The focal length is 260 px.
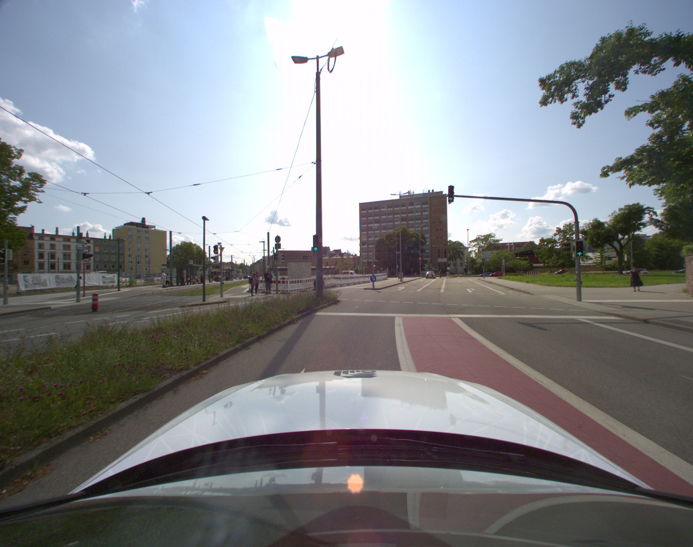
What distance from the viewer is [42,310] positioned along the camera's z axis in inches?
488

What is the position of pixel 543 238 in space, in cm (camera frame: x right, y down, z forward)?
(5906, -1008, 7951)

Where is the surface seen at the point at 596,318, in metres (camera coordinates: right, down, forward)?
(8.18, 1.53, 8.66)

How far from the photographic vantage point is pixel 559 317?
8847 mm

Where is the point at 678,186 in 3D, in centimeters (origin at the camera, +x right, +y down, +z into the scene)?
(1324, -341, 1051)

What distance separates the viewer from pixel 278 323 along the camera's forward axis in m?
6.94

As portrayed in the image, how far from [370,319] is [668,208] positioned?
46.1 feet

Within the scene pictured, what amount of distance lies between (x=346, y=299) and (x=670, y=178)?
1457 centimetres

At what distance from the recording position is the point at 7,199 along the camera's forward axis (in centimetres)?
3350

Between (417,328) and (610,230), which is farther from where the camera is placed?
(610,230)

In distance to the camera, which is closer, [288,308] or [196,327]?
[196,327]

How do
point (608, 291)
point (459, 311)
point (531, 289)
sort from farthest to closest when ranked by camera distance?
point (531, 289) > point (608, 291) > point (459, 311)

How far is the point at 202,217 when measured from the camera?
556 inches

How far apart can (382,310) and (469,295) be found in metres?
8.95

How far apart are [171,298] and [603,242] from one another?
59679 millimetres

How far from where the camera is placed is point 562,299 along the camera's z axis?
14138 mm

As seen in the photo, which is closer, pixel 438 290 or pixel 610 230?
pixel 438 290

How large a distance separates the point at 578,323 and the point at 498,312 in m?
2.46

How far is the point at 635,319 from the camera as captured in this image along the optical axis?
844 cm

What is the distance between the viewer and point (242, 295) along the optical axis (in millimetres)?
18533

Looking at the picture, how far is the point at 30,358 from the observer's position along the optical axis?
2.99 m

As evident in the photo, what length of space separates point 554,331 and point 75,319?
15448mm

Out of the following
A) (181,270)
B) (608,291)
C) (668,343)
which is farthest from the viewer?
(181,270)
